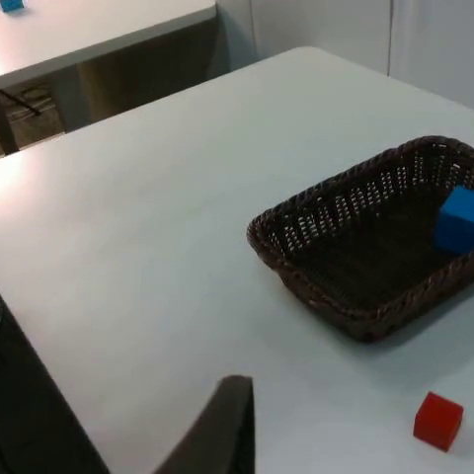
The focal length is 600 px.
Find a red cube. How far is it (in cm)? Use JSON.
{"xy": [437, 422], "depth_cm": 46.1}
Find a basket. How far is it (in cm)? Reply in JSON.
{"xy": [260, 231], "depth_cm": 60.9}
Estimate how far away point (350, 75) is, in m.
1.026
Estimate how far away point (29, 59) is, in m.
1.150
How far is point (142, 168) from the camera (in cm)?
83.8
